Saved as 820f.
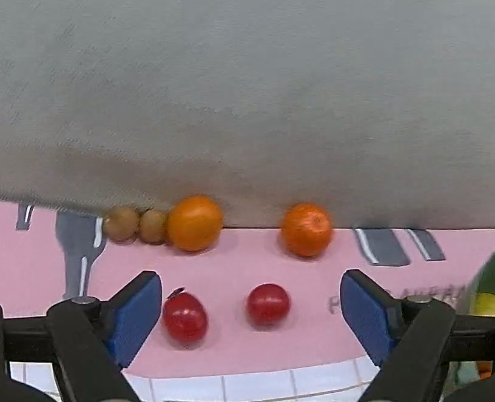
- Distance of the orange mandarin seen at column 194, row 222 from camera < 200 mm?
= No
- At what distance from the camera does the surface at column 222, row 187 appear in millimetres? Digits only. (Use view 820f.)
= 363
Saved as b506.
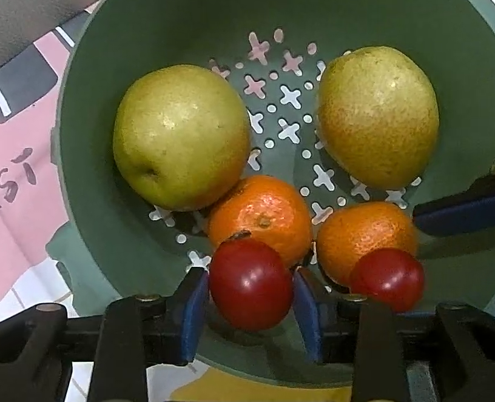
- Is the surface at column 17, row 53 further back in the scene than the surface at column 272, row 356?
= Yes
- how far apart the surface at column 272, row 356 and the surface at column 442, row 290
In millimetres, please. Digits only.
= 75
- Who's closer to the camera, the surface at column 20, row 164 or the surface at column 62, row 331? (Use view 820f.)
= surface at column 62, row 331
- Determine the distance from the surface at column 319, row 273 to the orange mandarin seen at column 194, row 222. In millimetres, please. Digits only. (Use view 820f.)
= 109
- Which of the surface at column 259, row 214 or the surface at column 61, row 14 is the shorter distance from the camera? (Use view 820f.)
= surface at column 61, row 14
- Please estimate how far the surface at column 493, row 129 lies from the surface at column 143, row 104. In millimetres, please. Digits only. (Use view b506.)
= 156
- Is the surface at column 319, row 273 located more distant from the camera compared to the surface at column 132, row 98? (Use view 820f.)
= Yes
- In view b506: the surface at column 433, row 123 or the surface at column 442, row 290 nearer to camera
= surface at column 442, row 290
